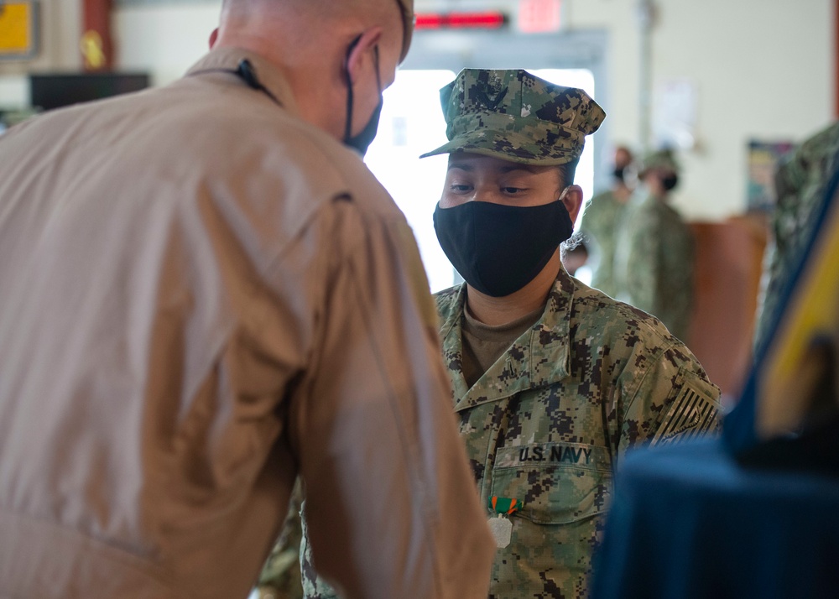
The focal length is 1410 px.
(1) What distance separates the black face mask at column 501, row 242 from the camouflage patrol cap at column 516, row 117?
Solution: ~13.9 cm
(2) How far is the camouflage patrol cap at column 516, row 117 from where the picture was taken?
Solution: ~155.2 cm
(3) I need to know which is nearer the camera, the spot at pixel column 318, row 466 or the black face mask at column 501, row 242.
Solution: The spot at pixel column 318, row 466
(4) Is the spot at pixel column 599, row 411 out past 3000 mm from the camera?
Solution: No
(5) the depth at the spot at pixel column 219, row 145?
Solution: ~112.6 cm
